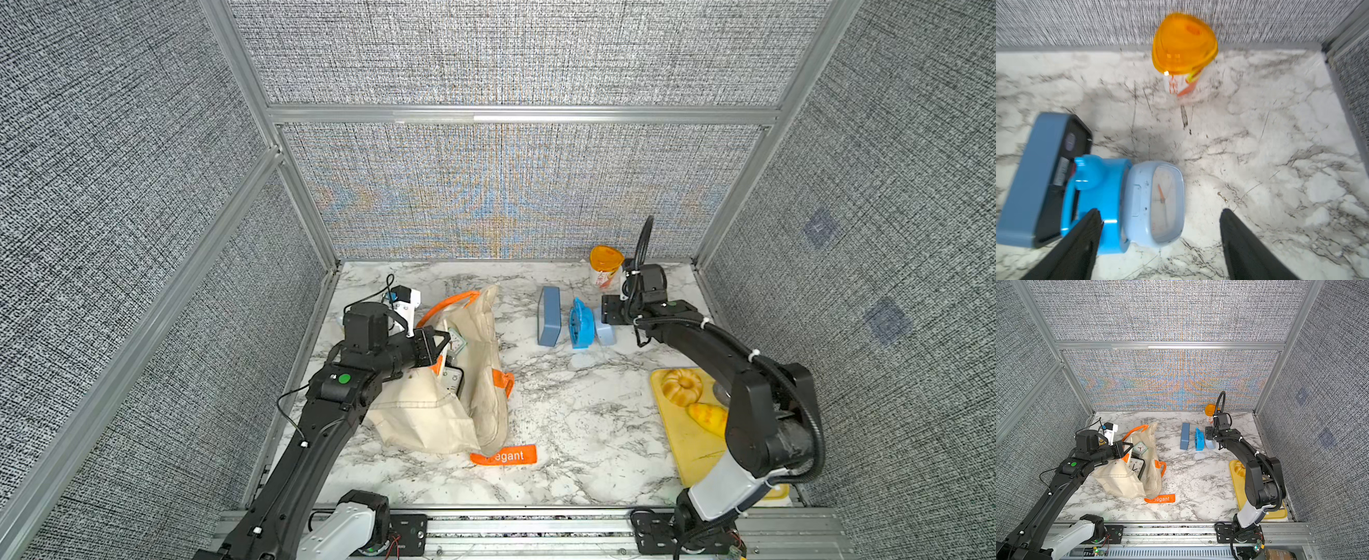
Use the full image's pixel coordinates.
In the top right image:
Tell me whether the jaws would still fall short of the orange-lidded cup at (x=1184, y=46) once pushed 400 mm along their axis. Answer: Nope.
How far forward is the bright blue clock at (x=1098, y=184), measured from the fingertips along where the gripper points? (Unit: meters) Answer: The bright blue clock at (x=1098, y=184) is 0.073 m ahead.
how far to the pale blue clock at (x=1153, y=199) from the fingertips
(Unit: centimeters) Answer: roughly 10.7 cm
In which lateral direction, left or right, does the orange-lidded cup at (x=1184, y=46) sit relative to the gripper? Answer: right
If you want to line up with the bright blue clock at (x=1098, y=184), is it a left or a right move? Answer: Should be left.
